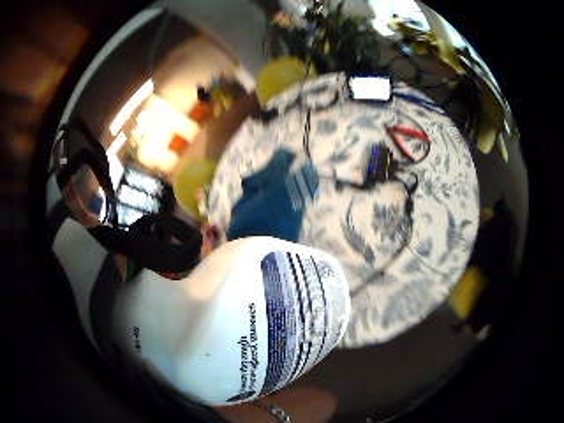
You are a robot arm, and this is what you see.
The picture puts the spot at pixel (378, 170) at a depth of 9.1 inches.
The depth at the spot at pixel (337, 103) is 13.6 inches.
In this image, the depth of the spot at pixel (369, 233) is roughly 8.8 inches.
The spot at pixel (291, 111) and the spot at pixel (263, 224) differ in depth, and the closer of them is the spot at pixel (263, 224).
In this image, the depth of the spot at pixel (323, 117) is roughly 14.0 inches.
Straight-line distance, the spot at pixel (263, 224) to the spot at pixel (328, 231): 5.9 inches.
